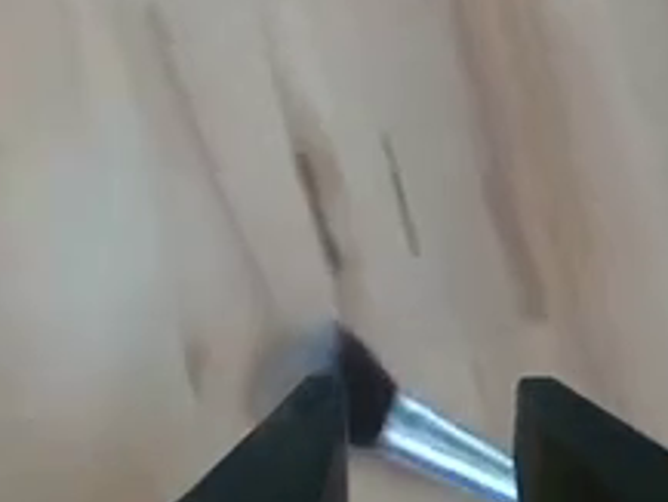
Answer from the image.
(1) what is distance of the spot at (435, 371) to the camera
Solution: Approximately 22.4 cm.
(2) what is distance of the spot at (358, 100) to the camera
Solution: Approximately 22.9 cm.
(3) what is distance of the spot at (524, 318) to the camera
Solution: Approximately 23.6 cm.
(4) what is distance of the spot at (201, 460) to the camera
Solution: Approximately 20.1 cm.
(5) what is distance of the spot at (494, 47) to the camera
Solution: Approximately 24.6 cm.
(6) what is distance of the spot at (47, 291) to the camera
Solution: Approximately 19.6 cm.
